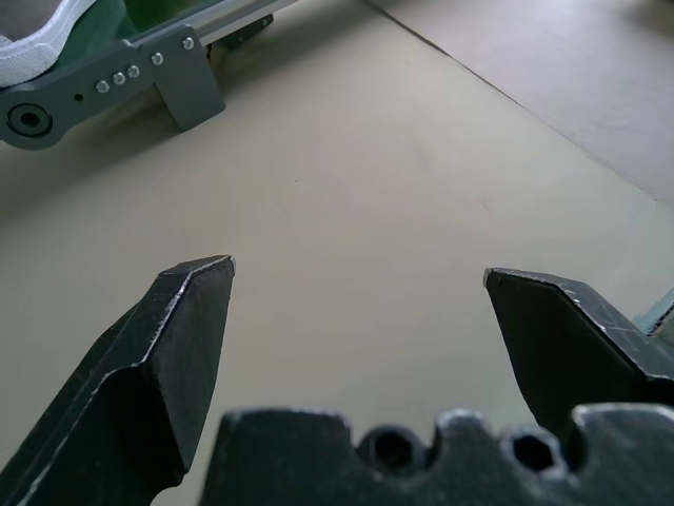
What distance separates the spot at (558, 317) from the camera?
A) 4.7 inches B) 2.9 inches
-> B
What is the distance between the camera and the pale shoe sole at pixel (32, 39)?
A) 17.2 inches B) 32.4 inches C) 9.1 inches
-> C
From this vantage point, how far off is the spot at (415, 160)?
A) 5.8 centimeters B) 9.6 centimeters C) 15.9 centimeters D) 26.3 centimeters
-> D
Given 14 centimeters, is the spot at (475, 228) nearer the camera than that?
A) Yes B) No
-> B
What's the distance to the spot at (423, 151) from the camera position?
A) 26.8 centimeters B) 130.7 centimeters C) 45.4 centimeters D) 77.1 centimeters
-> A
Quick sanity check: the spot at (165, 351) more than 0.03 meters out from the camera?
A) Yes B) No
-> A
